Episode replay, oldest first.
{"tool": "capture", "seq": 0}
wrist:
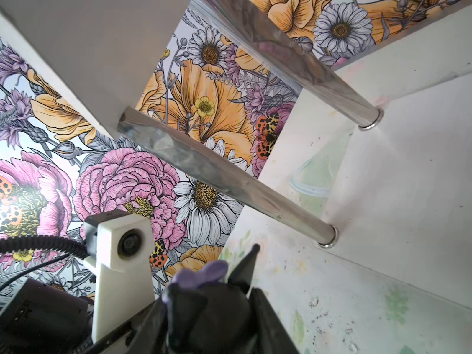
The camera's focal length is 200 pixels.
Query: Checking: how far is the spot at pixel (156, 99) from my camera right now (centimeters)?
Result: 57.9 cm
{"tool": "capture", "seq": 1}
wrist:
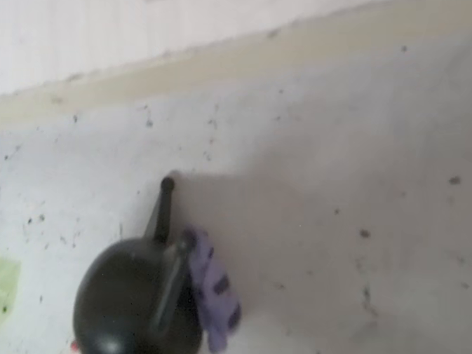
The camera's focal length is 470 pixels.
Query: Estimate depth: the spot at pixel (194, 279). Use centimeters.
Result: 12.3 cm
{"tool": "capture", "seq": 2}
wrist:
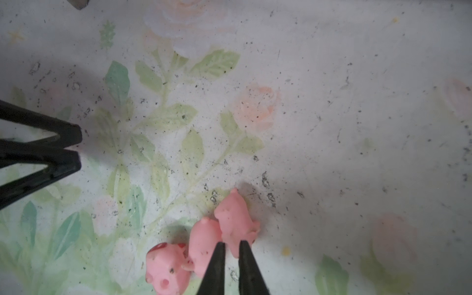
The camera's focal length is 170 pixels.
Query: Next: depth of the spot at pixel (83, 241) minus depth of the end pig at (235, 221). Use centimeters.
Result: 4.9 cm
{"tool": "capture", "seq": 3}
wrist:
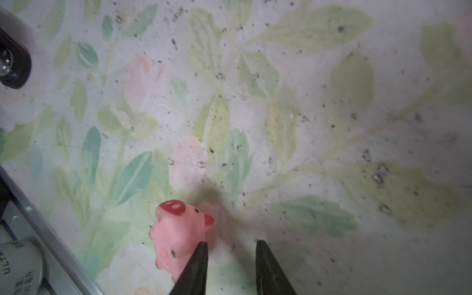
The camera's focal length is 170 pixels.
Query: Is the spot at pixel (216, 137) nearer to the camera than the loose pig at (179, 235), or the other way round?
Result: The loose pig at (179, 235)
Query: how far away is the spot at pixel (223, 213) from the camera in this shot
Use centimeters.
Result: 11.5 cm
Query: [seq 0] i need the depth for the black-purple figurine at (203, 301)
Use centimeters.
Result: 6.8 cm
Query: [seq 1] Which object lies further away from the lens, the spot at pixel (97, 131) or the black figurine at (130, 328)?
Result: The spot at pixel (97, 131)
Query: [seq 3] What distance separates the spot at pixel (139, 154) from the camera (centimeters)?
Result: 13.6 cm
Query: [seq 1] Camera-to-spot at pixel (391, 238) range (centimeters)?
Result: 12.7 cm
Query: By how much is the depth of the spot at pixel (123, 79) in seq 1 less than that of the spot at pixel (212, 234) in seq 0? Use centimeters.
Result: 60.4 cm
